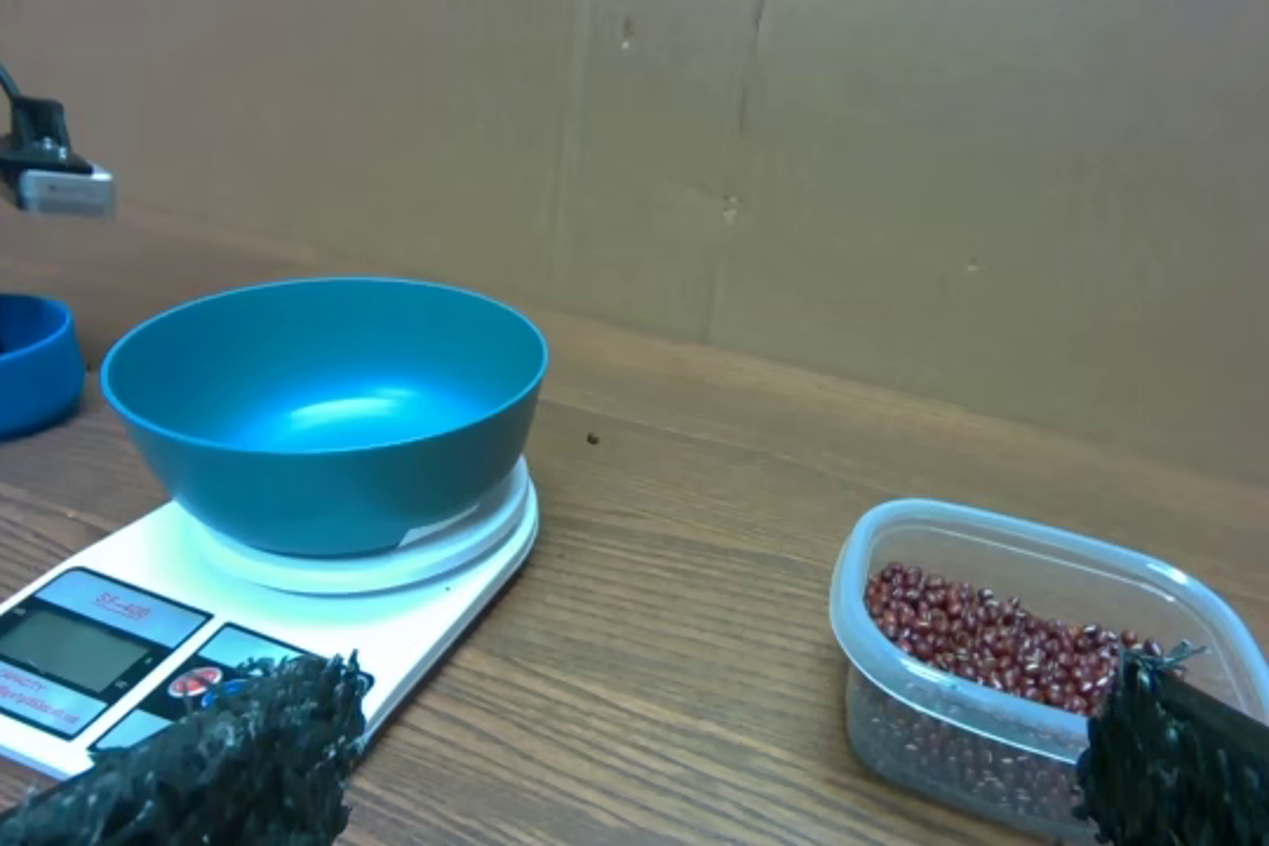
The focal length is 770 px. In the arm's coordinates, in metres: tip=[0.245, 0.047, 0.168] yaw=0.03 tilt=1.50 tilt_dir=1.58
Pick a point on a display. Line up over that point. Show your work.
Display: pixel (55, 645)
Where the gripper would land: below the image
Gap right in the image ≈ -0.223 m
Gap up in the image ≈ 0.133 m
Image right, in the arm's axes = (cos(yaw), sin(yaw)) = (cos(0.03), sin(0.03)) = (1.000, 0.030)
Image up, in the arm's axes = (-sin(yaw), cos(yaw)) = (-0.030, 1.000)
Move = gap right · image right + gap up · image up = -0.223 · (1.000, 0.030) + 0.133 · (-0.030, 1.000) = (-0.227, 0.126) m
Goal = tip + move = (0.245, 0.047) + (-0.227, 0.126) = (0.018, 0.173) m
Distance to move = √((-0.227)² + 0.126²) = 0.260 m
Already lined up (within 0.02 m)? 0.260 ≥ 0.02, so no
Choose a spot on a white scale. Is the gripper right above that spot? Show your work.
White scale: pixel (128, 633)
Where the gripper would land: below the image
Gap right in the image ≈ -0.202 m
Gap up in the image ≈ 0.140 m
Image right, in the arm's axes = (cos(yaw), sin(yaw)) = (cos(0.03), sin(0.03)) = (1.000, 0.030)
Image up, in the arm's axes = (-sin(yaw), cos(yaw)) = (-0.030, 1.000)
Move = gap right · image right + gap up · image up = -0.202 · (1.000, 0.030) + 0.140 · (-0.030, 1.000) = (-0.206, 0.134) m
Goal = tip + move = (0.245, 0.047) + (-0.206, 0.134) = (0.039, 0.181) m
Distance to move = √((-0.206)² + 0.134²) = 0.246 m
Lined up (within 0.02 m)? 0.246 ≥ 0.02, so no
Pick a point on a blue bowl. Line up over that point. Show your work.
Blue bowl: pixel (323, 398)
Where the gripper would land: below the image
Gap right in the image ≈ -0.193 m
Gap up in the image ≈ 0.277 m
Image right, in the arm's axes = (cos(yaw), sin(yaw)) = (cos(0.03), sin(0.03)) = (1.000, 0.030)
Image up, in the arm's axes = (-sin(yaw), cos(yaw)) = (-0.030, 1.000)
Move = gap right · image right + gap up · image up = -0.193 · (1.000, 0.030) + 0.277 · (-0.030, 1.000) = (-0.201, 0.271) m
Goal = tip + move = (0.245, 0.047) + (-0.201, 0.271) = (0.044, 0.318) m
Distance to move = √((-0.201)² + 0.271²) = 0.337 m
Already lined up (within 0.02 m)? 0.337 ≥ 0.02, so no
